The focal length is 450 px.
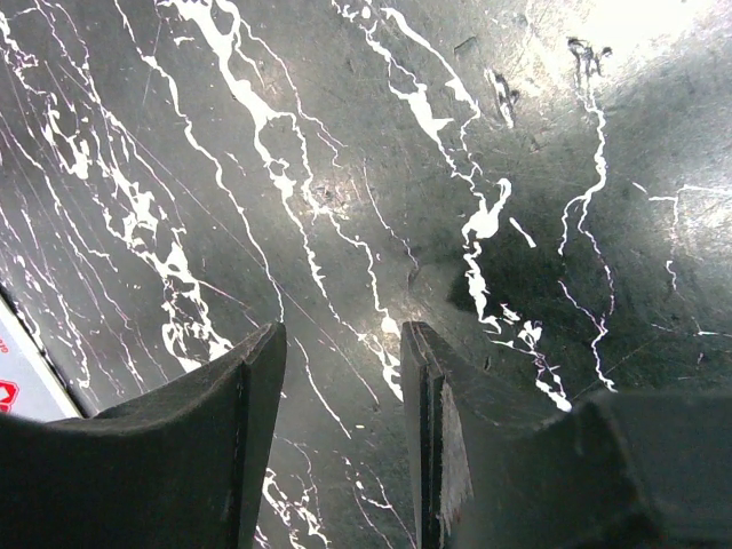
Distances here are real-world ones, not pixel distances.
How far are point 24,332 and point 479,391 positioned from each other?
16.02 inches

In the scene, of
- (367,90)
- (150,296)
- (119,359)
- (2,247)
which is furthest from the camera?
(2,247)

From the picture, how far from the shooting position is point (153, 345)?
270mm

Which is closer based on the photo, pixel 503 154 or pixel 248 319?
pixel 503 154

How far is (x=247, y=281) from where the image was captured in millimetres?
209

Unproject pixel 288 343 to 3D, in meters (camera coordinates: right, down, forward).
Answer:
(-0.036, 0.030, 0.208)

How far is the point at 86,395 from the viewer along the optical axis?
0.35m

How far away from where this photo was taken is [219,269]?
0.21 meters

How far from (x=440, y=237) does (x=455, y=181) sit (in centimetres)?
2.0

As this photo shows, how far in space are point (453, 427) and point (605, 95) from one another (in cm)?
9.6

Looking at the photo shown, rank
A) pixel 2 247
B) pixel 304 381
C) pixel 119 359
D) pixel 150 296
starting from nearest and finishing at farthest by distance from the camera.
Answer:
pixel 304 381, pixel 150 296, pixel 119 359, pixel 2 247

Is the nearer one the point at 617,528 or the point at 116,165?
the point at 617,528

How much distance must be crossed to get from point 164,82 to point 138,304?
0.13 metres

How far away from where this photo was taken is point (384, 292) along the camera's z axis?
0.562ft

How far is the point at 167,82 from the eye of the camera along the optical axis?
7.53 inches

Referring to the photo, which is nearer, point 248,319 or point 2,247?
point 248,319

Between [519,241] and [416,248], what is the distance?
0.116ft

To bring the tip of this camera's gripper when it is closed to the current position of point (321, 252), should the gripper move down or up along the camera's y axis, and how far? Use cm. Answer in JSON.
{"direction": "up", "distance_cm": 2.7}

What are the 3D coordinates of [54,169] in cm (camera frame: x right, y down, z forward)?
(-18.3, -6.4, 26.0)

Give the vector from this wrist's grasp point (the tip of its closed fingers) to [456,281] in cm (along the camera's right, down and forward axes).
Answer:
(3.9, -1.6, 0.5)

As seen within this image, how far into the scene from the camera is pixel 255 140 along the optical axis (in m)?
0.18

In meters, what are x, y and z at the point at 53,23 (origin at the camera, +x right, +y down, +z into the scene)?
(-0.153, -0.124, 0.217)

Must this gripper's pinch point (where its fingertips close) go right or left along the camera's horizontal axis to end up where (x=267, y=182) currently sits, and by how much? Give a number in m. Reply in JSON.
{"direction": "left", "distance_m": 0.032}

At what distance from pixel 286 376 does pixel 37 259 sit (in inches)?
8.70

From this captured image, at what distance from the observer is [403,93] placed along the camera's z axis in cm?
14.2

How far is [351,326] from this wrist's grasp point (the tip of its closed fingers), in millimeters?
36

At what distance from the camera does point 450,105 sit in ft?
0.45
